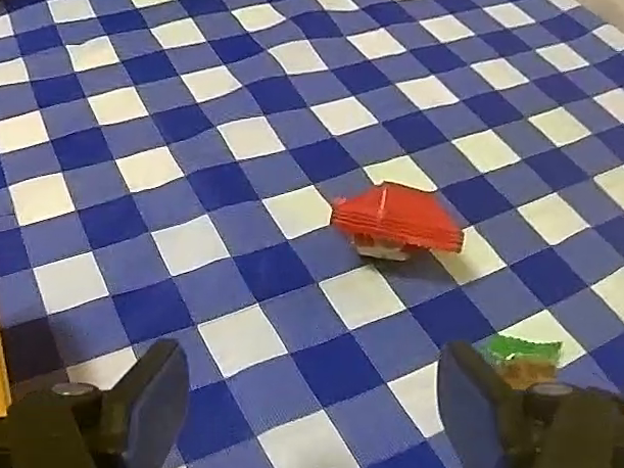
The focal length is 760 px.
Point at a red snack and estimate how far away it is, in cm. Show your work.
Location: (389, 221)
Edges: (331, 220), (452, 220)
Apparent span = 452 - 331 = 121 px
Actual span ≈ 4.8 cm
Depth = focal length × actual span / apparent span = 760 × 4.8 / 121 = 30.1 cm
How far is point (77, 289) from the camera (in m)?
0.305
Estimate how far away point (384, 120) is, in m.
0.407
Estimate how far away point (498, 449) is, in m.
0.096
